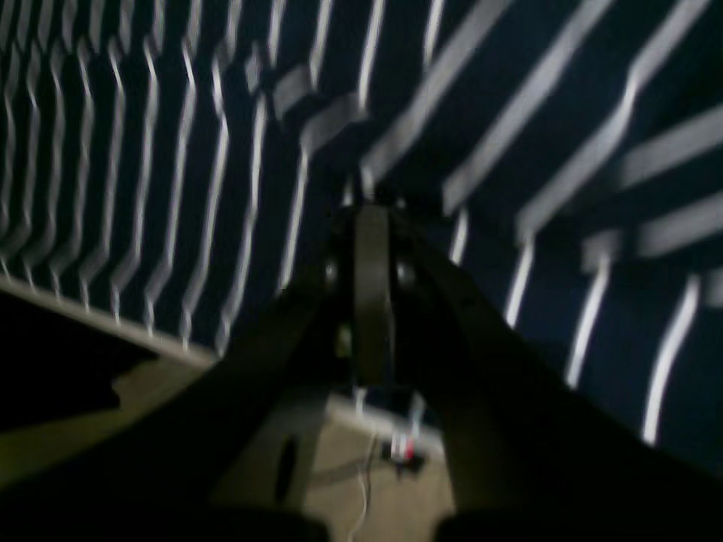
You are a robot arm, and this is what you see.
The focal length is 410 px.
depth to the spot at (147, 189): 24 centimetres
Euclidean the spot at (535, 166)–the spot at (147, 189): 21 centimetres
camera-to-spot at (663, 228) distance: 14 centimetres
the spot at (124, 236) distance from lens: 25 centimetres
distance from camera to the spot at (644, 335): 14 centimetres
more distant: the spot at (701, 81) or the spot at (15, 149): The spot at (15, 149)
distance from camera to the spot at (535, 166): 16 centimetres
